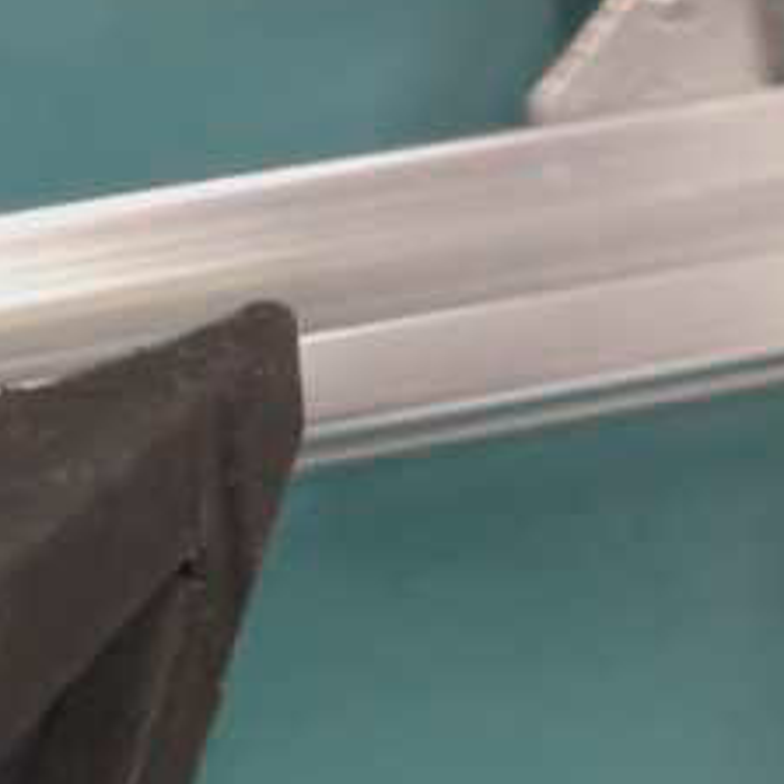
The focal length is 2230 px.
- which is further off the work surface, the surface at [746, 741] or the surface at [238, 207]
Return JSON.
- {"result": "surface at [238, 207]"}
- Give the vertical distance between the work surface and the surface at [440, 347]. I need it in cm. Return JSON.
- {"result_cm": 2.6}
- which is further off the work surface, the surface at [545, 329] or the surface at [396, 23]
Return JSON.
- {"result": "surface at [545, 329]"}
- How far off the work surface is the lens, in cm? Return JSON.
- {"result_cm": 26.2}
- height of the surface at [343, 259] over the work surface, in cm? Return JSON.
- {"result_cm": 2.6}
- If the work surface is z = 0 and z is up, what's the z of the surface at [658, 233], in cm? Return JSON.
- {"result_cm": 2.5}
